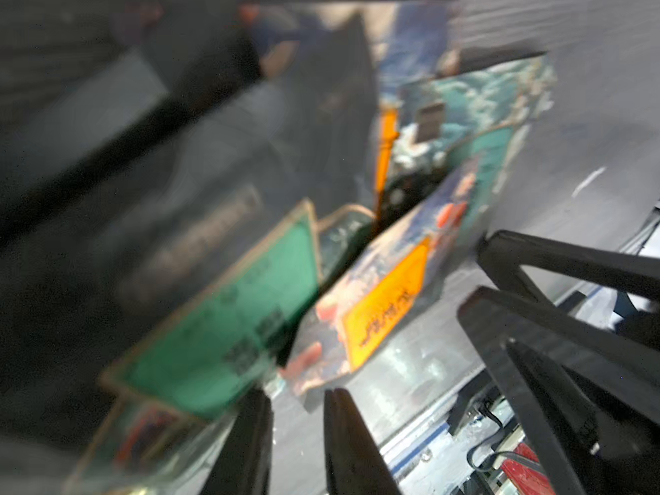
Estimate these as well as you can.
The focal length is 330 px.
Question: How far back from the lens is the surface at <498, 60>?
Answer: 0.094 metres

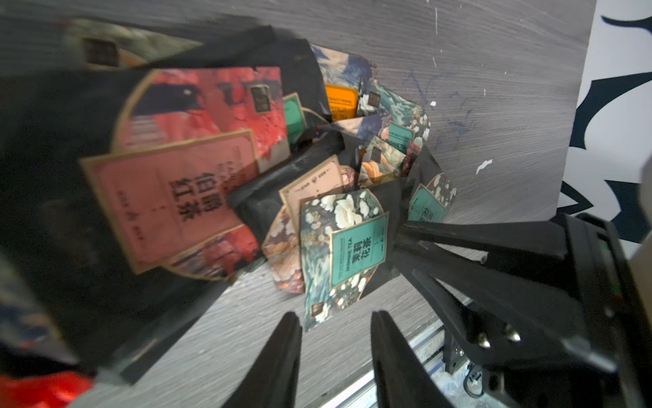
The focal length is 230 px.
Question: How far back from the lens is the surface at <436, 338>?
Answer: 0.264 metres

